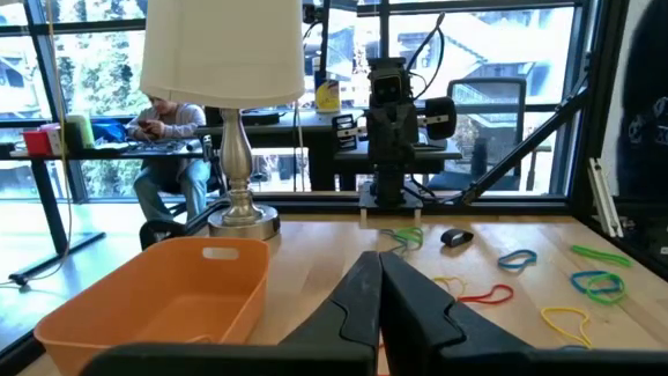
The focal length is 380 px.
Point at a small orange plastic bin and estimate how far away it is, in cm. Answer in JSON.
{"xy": [183, 295], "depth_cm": 46.3}
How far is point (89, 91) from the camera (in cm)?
304.4
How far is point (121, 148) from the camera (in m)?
2.262
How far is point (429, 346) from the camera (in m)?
0.064
